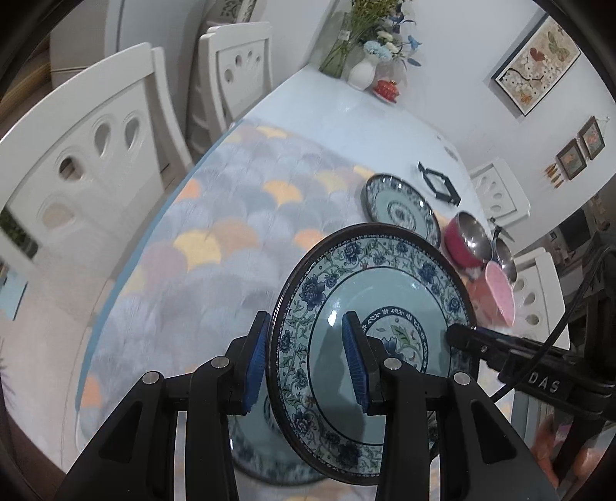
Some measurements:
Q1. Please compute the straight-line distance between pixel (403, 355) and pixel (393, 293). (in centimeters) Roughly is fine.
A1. 4

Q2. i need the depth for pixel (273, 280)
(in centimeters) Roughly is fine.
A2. 26

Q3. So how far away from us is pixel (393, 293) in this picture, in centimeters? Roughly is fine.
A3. 15

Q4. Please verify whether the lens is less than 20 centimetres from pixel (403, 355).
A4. yes

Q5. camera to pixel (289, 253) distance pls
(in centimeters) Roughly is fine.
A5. 28

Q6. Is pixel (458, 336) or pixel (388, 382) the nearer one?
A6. pixel (388, 382)

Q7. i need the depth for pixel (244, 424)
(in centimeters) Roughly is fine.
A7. 17

